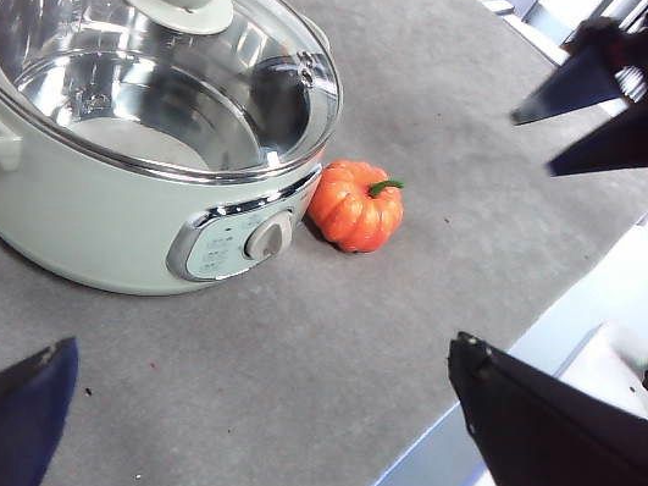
<question>Euclidean distance, fingertips → the orange pumpkin located at (356, 209)?
A. 34.3cm
B. 49.6cm</question>
<answer>A. 34.3cm</answer>
<question>How far in the gripper's pointing direction does the pot located at (144, 100) lie beyond the fingertips?
A. 74.6cm
B. 36.5cm
C. 152.6cm</question>
<answer>B. 36.5cm</answer>
<question>Does the ray from the fingers go within 2.5cm of the knob located at (270, 239)?
A. No
B. Yes</question>
<answer>A. No</answer>
<question>Forward distance along the approach axis, fingertips to the lid located at (55, 26)?
A. 82.0cm
B. 49.2cm
C. 29.5cm</question>
<answer>C. 29.5cm</answer>
<question>Along the approach axis only, how far from the fingertips to the knob located at (270, 239)?
A. 14.1cm
B. 46.8cm
C. 31.4cm
D. 21.1cm</question>
<answer>D. 21.1cm</answer>
<question>Which direction and how far sideways to align the fingertips with the lid located at (55, 26)?
A. left by 14.5cm
B. right by 14.5cm</question>
<answer>A. left by 14.5cm</answer>
<question>Should you shift left or right to be lined up with the pot located at (144, 100)?
A. left
B. right</question>
<answer>A. left</answer>
